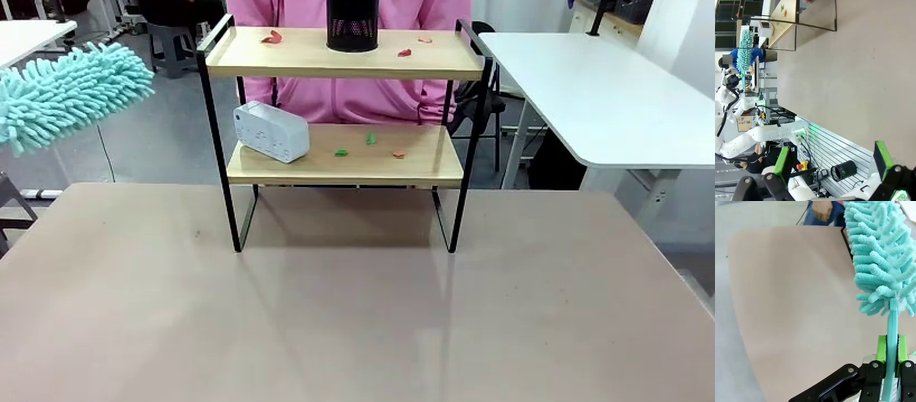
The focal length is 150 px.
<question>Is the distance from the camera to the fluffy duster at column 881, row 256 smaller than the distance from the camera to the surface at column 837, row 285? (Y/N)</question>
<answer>Y</answer>
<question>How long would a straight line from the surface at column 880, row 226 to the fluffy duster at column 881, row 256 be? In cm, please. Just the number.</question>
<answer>3.9</answer>
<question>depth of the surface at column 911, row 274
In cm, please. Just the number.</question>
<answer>11.7</answer>
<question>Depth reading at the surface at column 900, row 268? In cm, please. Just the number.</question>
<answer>13.0</answer>
